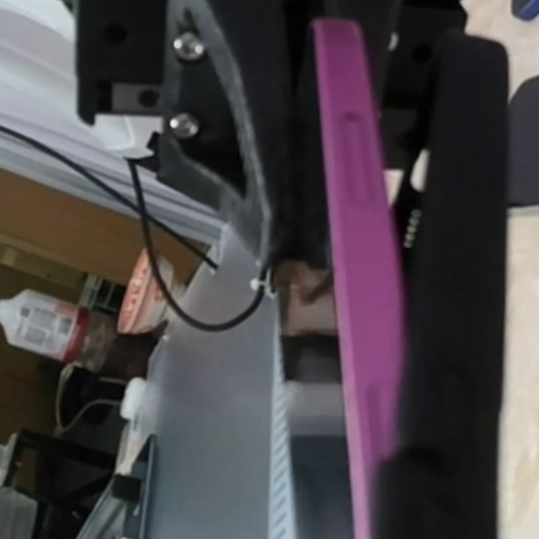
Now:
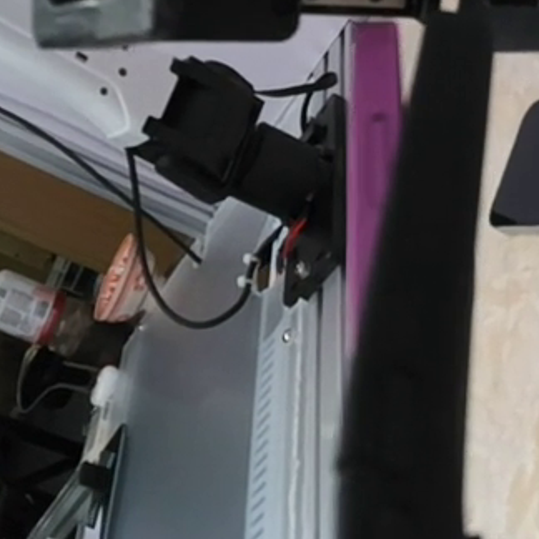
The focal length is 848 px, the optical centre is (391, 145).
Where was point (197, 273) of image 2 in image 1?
[214, 279]
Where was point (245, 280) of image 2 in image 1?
[258, 282]
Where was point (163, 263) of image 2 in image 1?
[183, 272]
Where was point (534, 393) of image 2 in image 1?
[535, 375]
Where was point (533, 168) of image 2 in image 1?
[523, 149]
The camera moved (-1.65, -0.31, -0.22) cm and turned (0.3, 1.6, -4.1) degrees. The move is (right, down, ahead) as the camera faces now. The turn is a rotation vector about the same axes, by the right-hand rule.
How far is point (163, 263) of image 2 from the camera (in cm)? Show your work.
Same point in image 1: (183, 272)
Lens distortion: small
With the camera's turn undone = (183, 272) rotated by (-0.3, -1.6, 4.1) degrees = (149, 261)
Parallax in x = 149 − 163 = -14 px
Pixels from centre = 149 − 391 = -242 px
Depth = (focal length × move right − pixels from centre × move ahead) / parallax = (848 × (-1.65) − (-242) × (-0.22)) / (-14) = (-1399.2 − 53.24) / (-14) = -1452.44 / (-14) = 103.7 cm
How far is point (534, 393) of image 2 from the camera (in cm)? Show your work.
Same point in image 1: (535, 375)
Lens distortion: too large to triangulate
Depth ≈ 33.4 cm
